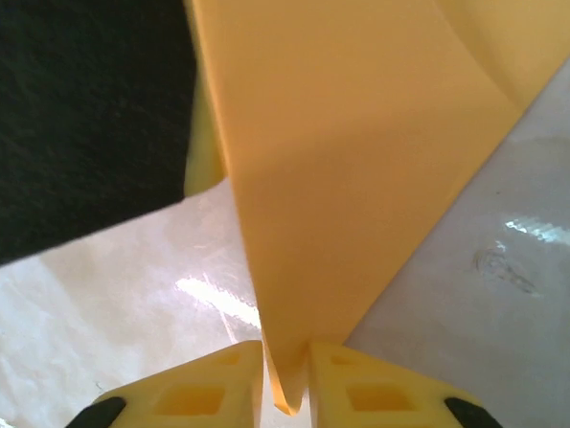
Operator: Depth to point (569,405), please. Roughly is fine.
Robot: 8 cm
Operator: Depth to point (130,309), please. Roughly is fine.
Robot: 12 cm
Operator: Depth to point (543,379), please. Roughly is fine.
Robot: 9 cm
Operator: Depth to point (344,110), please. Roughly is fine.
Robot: 8 cm
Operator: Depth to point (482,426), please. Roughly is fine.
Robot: 6 cm
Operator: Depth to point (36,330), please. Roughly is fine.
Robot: 14 cm
